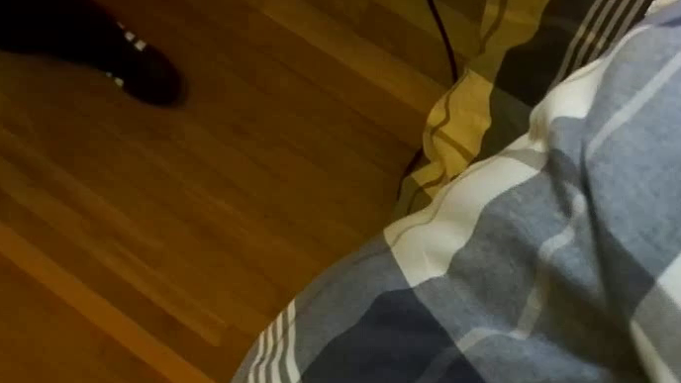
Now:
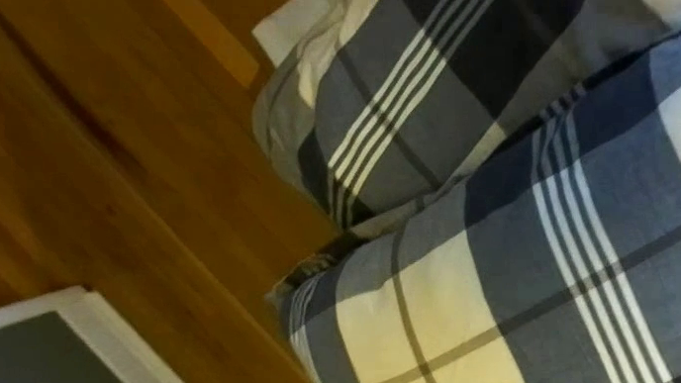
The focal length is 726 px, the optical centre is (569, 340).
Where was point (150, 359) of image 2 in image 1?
out of view
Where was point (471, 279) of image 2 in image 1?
out of view
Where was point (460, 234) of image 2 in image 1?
out of view
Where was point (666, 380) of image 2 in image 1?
out of view
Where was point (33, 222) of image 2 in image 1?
out of view
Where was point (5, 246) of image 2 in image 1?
out of view
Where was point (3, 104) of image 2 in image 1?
out of view
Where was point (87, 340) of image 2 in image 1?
out of view
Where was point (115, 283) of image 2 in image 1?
out of view
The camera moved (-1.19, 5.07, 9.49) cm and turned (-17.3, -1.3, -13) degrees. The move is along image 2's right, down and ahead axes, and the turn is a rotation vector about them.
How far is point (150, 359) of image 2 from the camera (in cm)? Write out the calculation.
Match in image 1: out of view, so can't triangulate
Estimated depth ≈ 174.3 cm
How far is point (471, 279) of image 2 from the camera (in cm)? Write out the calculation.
Match in image 1: out of view, so can't triangulate
Estimated depth ≈ 50.1 cm
